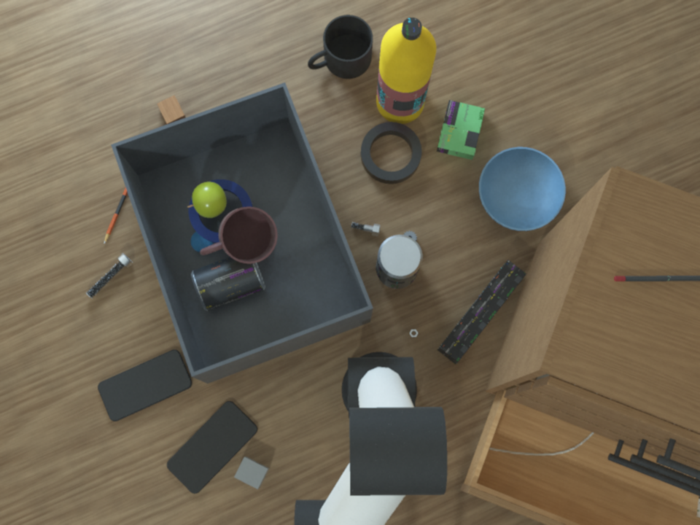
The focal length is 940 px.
Input: From this vantage point, how far off is the bolt @ [367, 228]? Roughly is fine.
Output: 1.7 m, roughly.
Input: Please report the distance between the lens and the block @ [170, 110]. Roughly is fine.
Output: 1.7 m, roughly.
Input: Could you estimate how far the phone @ [144, 385] is from the camera? Roughly is fine.
Output: Depth: 1.6 m.
Input: In the actual world, the surface at [622, 263] is how far from the bowl @ [521, 189]? Roughly is fine.
Output: Roughly 0.5 m.
